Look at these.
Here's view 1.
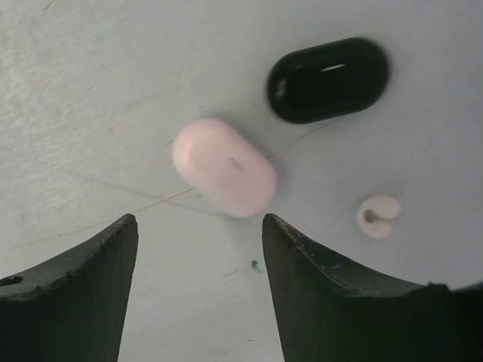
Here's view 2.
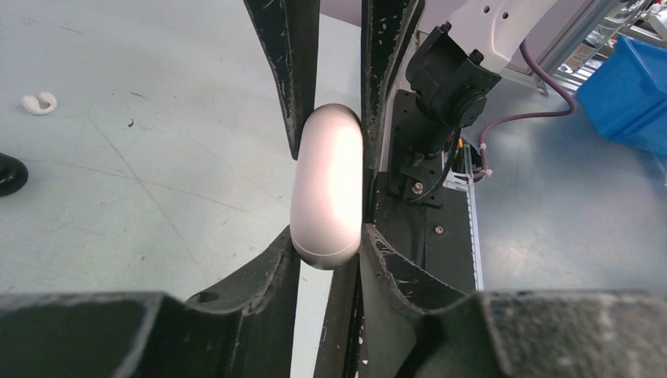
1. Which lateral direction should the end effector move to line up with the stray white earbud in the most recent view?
left
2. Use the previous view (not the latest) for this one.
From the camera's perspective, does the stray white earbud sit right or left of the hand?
right
